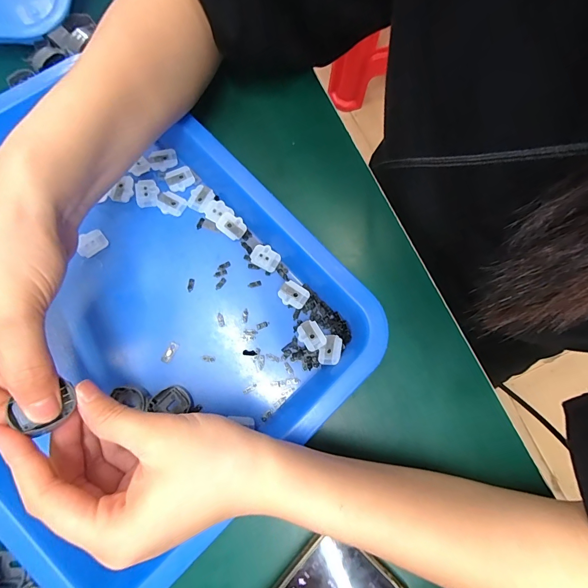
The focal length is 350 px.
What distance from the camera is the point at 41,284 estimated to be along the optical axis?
0.157 meters

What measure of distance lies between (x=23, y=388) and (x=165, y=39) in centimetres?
21.6

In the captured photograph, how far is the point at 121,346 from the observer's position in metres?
0.248

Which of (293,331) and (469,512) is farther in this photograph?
(293,331)

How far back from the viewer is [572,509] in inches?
7.83

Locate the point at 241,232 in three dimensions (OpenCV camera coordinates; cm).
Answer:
(-4.0, -4.7, 26.8)

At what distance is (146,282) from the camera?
26.3 centimetres

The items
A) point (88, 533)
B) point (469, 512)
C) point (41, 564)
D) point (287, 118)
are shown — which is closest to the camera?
point (88, 533)

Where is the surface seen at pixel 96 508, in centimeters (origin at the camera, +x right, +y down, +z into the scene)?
(-8.7, 9.4, 15.3)

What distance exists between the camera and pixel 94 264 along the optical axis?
0.858 ft

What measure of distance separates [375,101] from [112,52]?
3.624 ft

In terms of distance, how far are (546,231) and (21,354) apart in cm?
27.0

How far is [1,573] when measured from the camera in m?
0.227

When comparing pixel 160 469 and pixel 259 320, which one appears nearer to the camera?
pixel 160 469

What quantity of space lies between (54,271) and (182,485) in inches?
4.57

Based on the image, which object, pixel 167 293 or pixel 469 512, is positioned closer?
pixel 469 512

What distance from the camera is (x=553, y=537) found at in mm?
175

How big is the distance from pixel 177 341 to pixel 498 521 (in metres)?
0.222

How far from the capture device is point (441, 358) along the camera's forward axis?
0.255 m

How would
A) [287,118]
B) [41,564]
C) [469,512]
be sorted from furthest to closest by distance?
[287,118] > [41,564] > [469,512]

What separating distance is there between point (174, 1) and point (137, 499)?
11.42 inches

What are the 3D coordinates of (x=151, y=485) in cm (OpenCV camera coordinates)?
(-6.5, 8.7, 15.8)

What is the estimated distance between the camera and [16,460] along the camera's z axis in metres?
0.155
